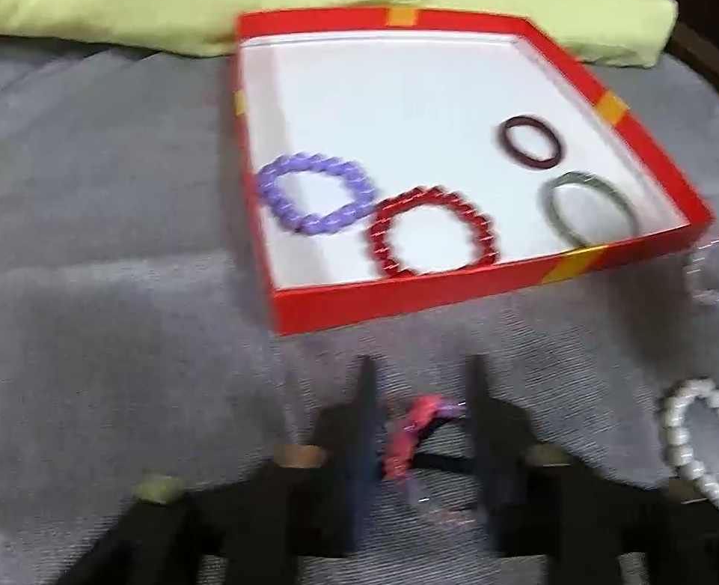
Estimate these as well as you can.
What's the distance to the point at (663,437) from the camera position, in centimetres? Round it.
16

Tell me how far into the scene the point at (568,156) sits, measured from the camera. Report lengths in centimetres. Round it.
27

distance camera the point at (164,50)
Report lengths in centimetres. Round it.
31

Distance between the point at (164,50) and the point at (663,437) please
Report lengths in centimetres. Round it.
42

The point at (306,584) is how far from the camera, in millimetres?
128

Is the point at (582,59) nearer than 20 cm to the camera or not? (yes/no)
No.

